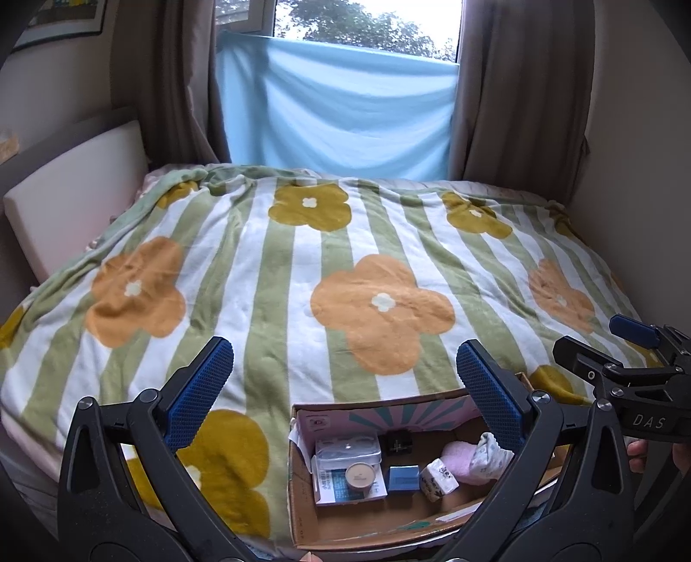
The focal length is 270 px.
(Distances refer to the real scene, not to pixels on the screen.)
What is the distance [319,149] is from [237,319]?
0.88m

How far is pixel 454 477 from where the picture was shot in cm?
25.5

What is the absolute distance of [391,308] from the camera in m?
0.54

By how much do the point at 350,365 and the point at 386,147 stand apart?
99.7 centimetres

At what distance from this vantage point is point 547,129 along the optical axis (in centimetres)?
79.0

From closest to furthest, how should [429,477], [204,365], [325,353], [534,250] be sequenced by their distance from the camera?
[204,365] → [429,477] → [325,353] → [534,250]

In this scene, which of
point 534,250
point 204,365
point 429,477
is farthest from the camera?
point 534,250

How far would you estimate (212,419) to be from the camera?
0.32 metres

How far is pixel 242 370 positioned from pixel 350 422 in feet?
0.68

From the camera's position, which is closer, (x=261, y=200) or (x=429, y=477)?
(x=429, y=477)

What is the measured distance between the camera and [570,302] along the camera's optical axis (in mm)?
550

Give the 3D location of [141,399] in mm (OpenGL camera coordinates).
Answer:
(-68, -41, -63)

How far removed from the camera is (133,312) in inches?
16.27

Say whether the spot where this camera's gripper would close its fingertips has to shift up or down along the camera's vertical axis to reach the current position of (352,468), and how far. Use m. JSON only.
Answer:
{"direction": "down", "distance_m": 0.200}

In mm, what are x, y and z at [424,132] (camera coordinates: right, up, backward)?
(362, 633, -1021)

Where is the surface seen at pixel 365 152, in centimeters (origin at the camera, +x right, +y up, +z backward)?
(10.0, 55.3, -110.4)

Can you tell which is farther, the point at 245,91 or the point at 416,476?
the point at 245,91

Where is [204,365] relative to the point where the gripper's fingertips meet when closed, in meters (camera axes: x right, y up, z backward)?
(-0.051, 0.001, 0.044)

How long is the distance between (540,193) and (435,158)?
22.27 inches

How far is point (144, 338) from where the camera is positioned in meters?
0.40

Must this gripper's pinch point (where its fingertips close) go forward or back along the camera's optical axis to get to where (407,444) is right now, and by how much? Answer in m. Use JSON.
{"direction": "forward", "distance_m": 0.169}

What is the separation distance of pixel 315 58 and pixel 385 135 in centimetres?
46.1

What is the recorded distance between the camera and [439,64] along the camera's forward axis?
80.6 cm

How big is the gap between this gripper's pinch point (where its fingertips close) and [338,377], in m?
0.31

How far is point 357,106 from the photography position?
38.03 inches

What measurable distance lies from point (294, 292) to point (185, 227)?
359 mm

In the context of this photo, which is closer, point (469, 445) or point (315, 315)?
point (469, 445)
